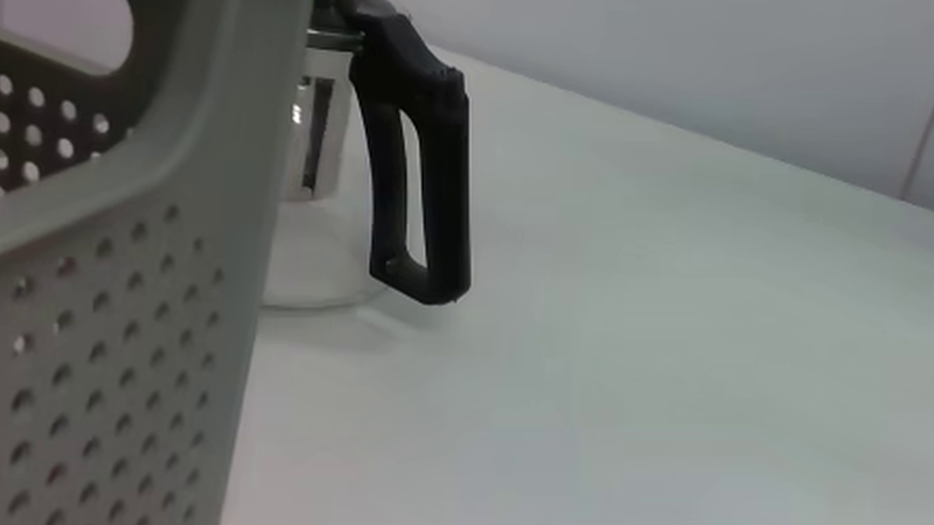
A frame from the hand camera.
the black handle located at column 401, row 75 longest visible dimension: 4.3 in
